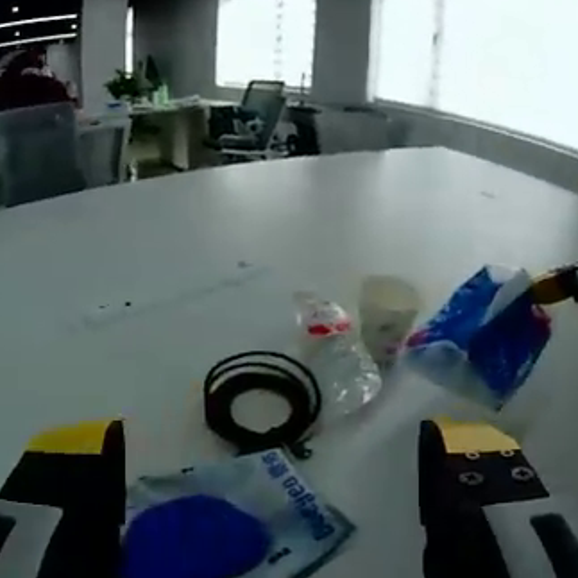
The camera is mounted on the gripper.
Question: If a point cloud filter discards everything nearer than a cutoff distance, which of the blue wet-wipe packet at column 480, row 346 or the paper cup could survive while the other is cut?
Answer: the paper cup

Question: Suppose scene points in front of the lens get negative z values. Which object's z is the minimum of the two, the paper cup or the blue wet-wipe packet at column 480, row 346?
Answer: the paper cup

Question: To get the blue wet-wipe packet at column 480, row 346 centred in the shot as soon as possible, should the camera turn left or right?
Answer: right

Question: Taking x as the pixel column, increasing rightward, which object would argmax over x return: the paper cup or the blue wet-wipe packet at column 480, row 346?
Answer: the blue wet-wipe packet

